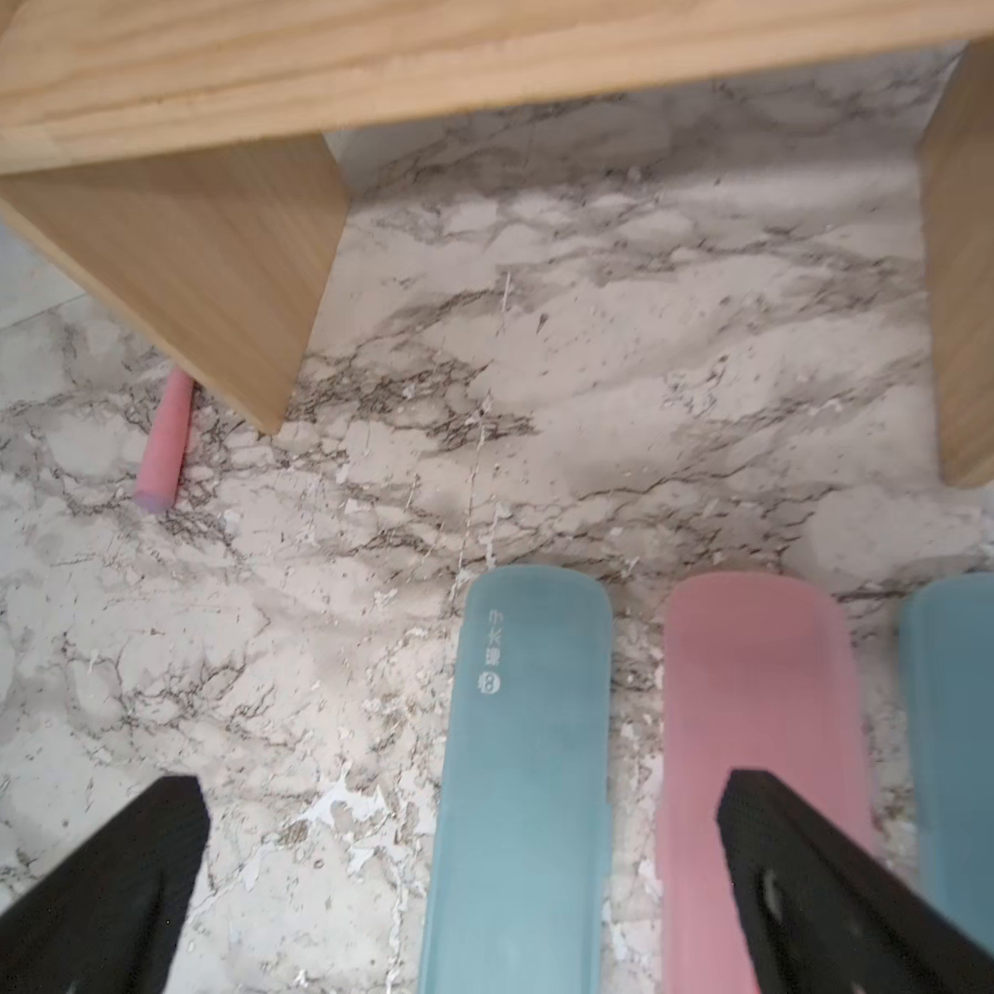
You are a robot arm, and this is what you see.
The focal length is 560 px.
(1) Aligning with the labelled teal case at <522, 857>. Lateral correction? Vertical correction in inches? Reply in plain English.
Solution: That's 1.3 in to the right and 6.1 in down.
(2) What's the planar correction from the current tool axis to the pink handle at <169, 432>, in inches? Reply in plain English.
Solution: Aligning the claw with the pink handle at <169, 432> in the tool frame takes 7.8 in to the left and 2.0 in down.
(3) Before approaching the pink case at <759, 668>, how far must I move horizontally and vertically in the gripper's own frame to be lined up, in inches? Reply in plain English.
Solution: In the end effector's frame, pointing the fingers straight at the pink case at <759, 668> calls for a shift of 5.3 in to the right and 3.3 in down.
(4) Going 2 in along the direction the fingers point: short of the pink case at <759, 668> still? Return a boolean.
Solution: true
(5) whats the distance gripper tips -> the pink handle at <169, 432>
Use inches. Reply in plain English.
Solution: 14.4 in.
